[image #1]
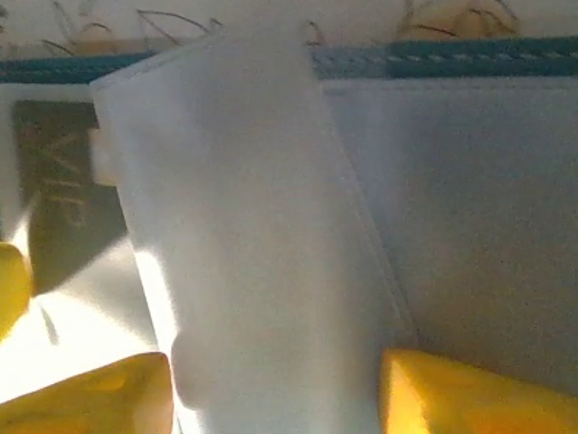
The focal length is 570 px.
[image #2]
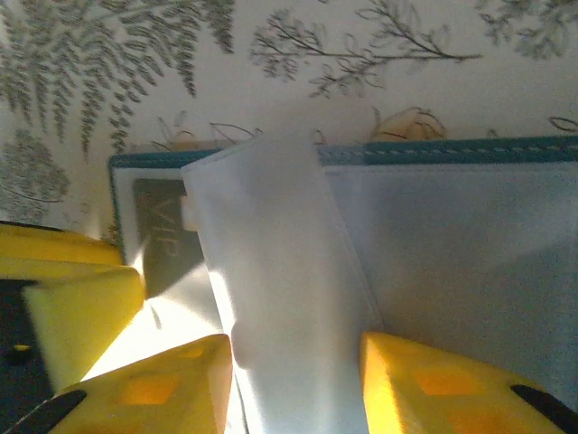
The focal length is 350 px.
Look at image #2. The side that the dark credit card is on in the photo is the left.
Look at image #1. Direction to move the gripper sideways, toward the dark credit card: left.
